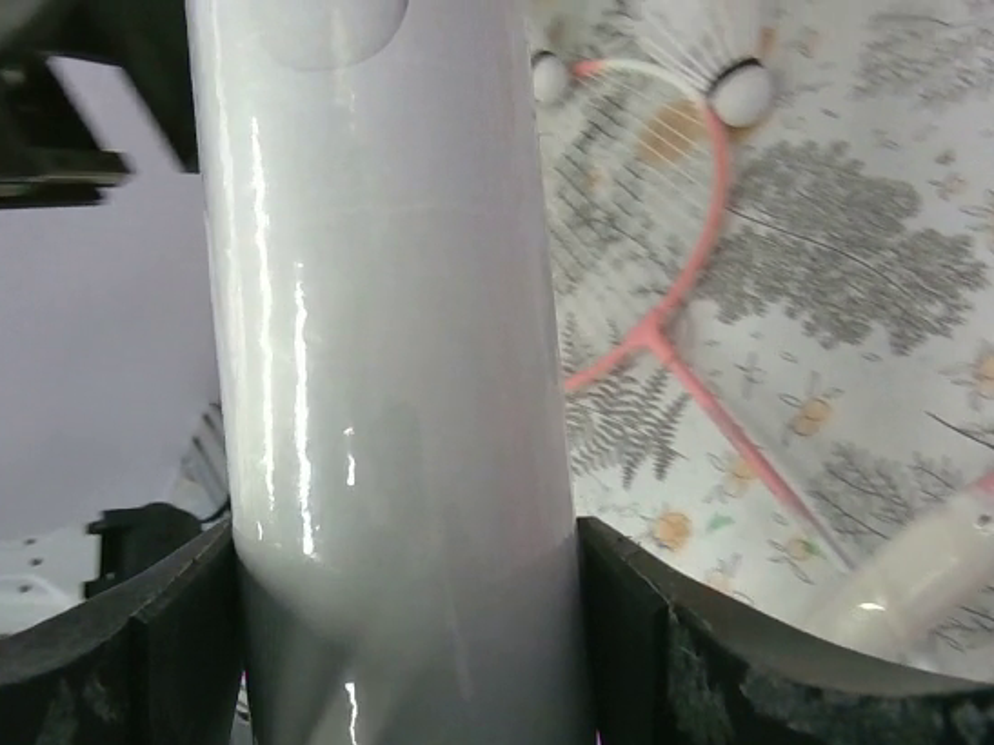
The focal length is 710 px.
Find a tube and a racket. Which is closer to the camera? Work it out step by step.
Tube: pixel (418, 685), depth: about 10.1 cm
Racket: pixel (636, 195), depth: about 39.7 cm
Depths: 10.1 < 39.7
Closer to the camera: tube
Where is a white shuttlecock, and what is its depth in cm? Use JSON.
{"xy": [705, 40], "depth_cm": 34.0}
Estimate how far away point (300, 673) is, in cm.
10.6
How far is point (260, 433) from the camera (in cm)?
10.8
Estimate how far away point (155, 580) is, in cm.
10.6
